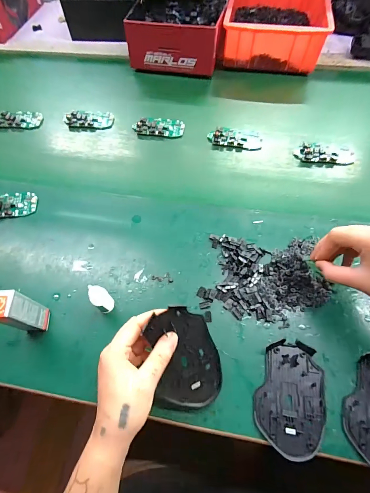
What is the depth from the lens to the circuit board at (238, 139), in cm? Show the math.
Opposite edges: (207, 134), (261, 143)
True size across the view ≈ 10.1 cm
Size in the image = sqrt((261 - 207)^2 + (143 - 134)^2) = 55 px
Focal length ≈ 280 px
Distance = focal length * true size / size in the image = 280 * 10.1 / 55 = 51.4 cm
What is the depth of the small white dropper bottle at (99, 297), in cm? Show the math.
Opposite edges: (89, 284), (111, 311)
True size across the view ≈ 4.4 cm
Size in the image = sqrt((111 - 89)^2 + (311 - 284)^2) = 35 px
Distance = focal length * true size / size in the image = 280 * 4.4 / 35 = 35.2 cm
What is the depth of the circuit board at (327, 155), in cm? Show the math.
Opposite edges: (292, 152), (355, 156)
True size across the view ≈ 10.8 cm
Size in the image = sqrt((355 - 292)^2 + (156 - 152)^2) = 63 px
Distance = focal length * true size / size in the image = 280 * 10.8 / 63 = 48.0 cm
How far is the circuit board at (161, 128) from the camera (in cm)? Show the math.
Opposite edges: (133, 125), (184, 130)
True size across the view ≈ 9.9 cm
Size in the image = sqrt((184 - 133)^2 + (130 - 125)^2) = 51 px
Distance = focal length * true size / size in the image = 280 * 9.9 / 51 = 54.4 cm
